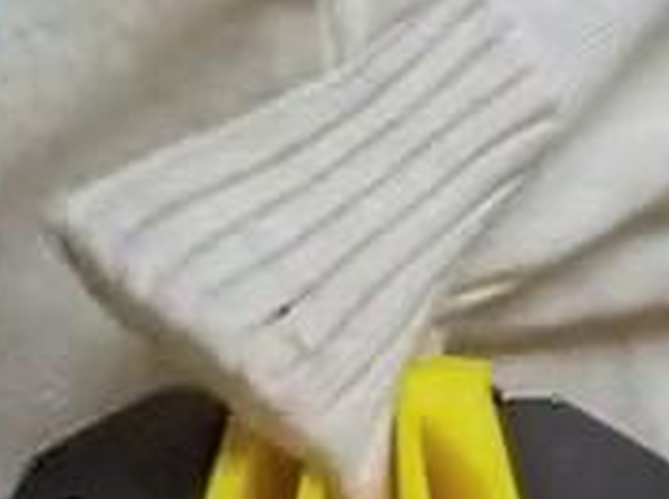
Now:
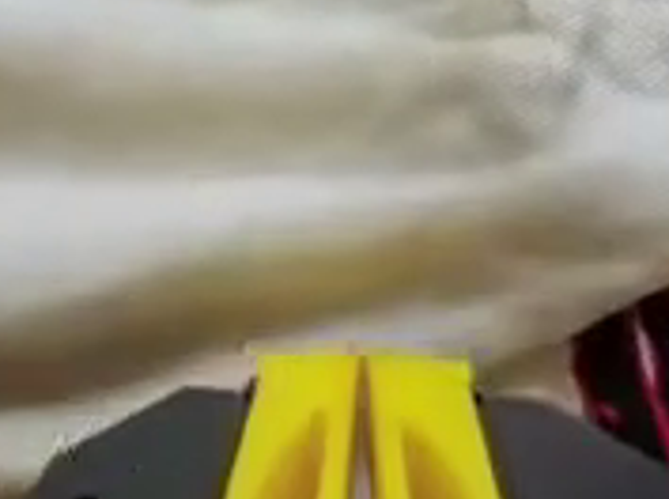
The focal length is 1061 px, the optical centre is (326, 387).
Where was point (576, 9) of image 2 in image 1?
out of view
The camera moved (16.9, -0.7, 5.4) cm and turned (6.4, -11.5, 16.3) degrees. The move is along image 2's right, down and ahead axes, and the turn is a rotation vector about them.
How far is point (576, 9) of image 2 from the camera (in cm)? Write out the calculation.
In image 1: out of view, so can't triangulate
Depth ≈ 28.3 cm
